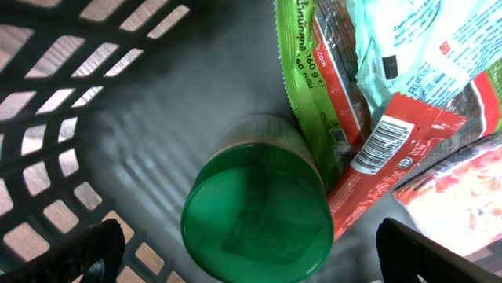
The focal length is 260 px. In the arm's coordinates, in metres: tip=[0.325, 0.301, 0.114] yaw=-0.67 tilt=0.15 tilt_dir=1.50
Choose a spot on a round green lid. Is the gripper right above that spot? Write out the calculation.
Round green lid: pixel (256, 222)
Spot straight below the gripper: (251, 219)
Gap right in the picture ≈ 0.003 m
Gap up in the picture ≈ -0.002 m
Picture right, in the arm's axes = (cos(yaw), sin(yaw)) = (cos(-0.67), sin(-0.67)) = (0.784, -0.621)
Picture up, in the arm's axes = (-sin(yaw), cos(yaw)) = (0.621, 0.784)
Move = gap right × picture right + gap up × picture up = 0.003 × (0.784, -0.621) + (-0.002) × (0.621, 0.784) = (0.001, -0.003) m
New position = tip + move = (0.325, 0.301) + (0.001, -0.003) = (0.326, 0.298) m
Distance to move = √(0.001² + (-0.003)²) = 0.003 m
Lined up (within 0.02 m)? 0.003 < 0.02, so yes
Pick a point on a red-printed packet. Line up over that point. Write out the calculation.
Red-printed packet: pixel (416, 125)
Spot straight below the gripper: (251, 219)
Gap right in the picture ≈ 0.070 m
Gap up in the picture ≈ 0.035 m
Picture right, in the arm's axes = (cos(yaw), sin(yaw)) = (cos(-0.67), sin(-0.67)) = (0.784, -0.621)
Picture up, in the arm's axes = (-sin(yaw), cos(yaw)) = (0.621, 0.784)
Move = gap right × picture right + gap up × picture up = 0.070 × (0.784, -0.621) + 0.035 × (0.621, 0.784) = (0.077, -0.016) m
New position = tip + move = (0.325, 0.301) + (0.077, -0.016) = (0.402, 0.285) m
Distance to move = √(0.077² + (-0.016)²) = 0.079 m
Lined up to begin with (within 0.02 m)? 0.079 ≥ 0.02, so no
